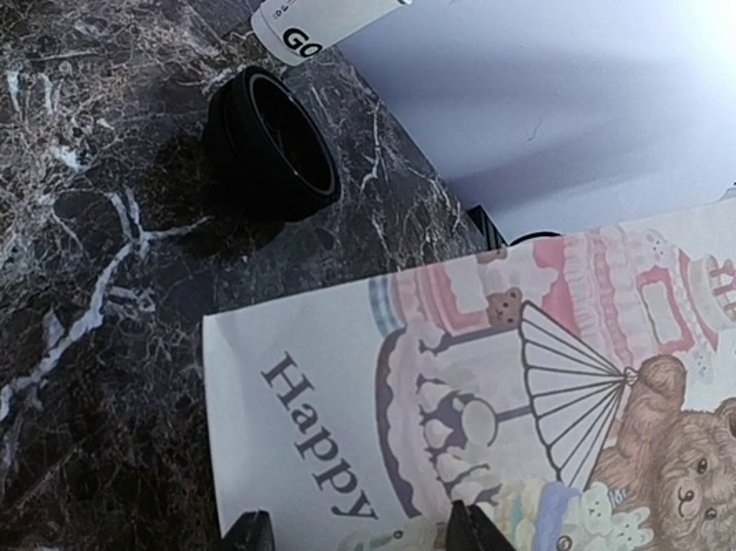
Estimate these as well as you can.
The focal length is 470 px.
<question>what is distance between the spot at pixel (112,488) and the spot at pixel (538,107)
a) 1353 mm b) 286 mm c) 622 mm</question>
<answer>c</answer>
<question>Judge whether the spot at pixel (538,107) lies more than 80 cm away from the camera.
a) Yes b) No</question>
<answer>b</answer>
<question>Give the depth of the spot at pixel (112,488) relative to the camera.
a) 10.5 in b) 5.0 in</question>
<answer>b</answer>
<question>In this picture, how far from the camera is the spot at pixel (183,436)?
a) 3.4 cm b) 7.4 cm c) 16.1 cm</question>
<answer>c</answer>
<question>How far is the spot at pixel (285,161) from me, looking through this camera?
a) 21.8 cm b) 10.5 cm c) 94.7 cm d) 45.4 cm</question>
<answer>a</answer>
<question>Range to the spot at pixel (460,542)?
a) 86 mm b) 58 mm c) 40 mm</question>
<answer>a</answer>
